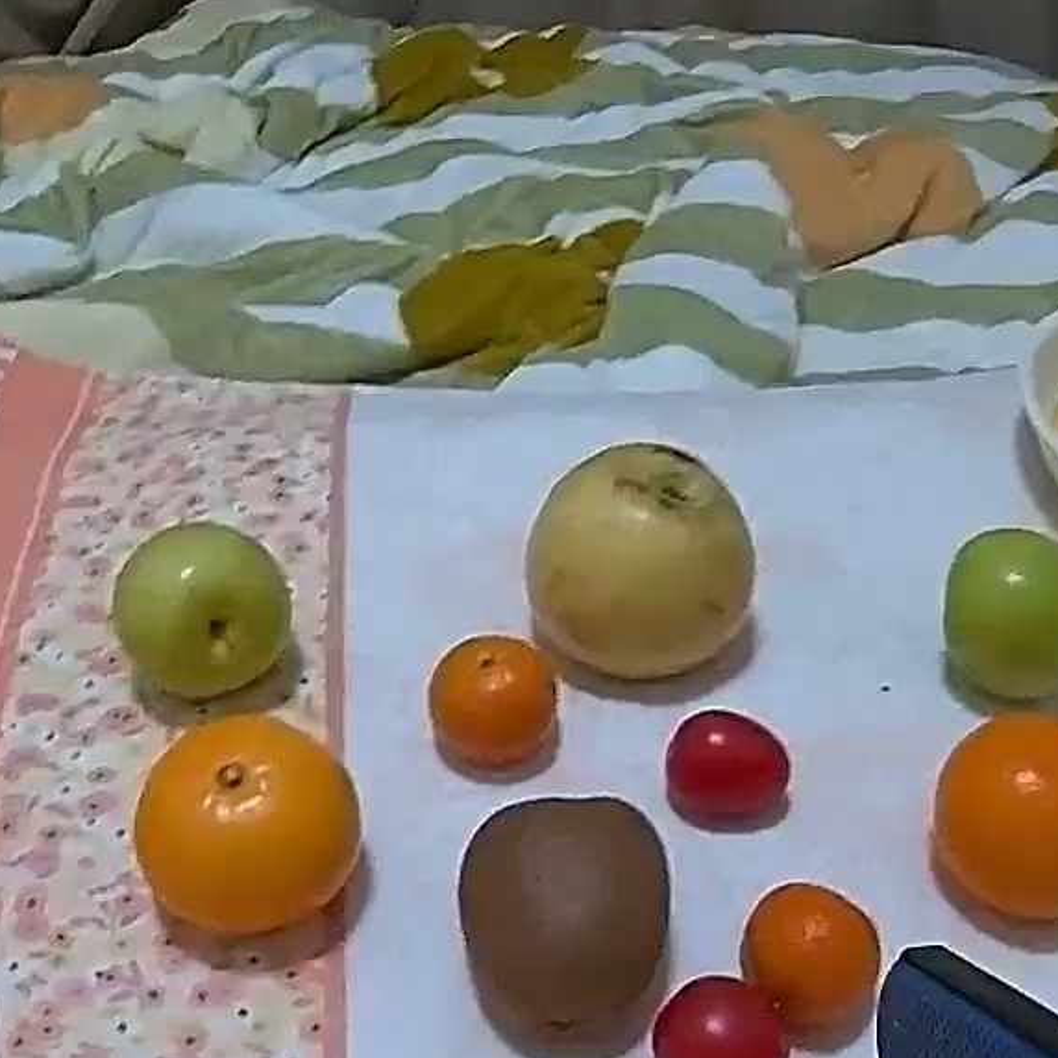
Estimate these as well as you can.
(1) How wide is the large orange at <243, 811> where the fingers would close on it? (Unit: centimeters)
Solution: 5.8 cm
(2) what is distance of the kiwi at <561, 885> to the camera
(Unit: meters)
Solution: 0.326 m
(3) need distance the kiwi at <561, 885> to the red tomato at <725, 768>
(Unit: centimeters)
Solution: 7.1 cm
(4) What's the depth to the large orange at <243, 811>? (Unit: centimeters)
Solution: 33.8 cm
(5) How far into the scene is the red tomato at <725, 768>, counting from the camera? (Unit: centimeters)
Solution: 37.1 cm
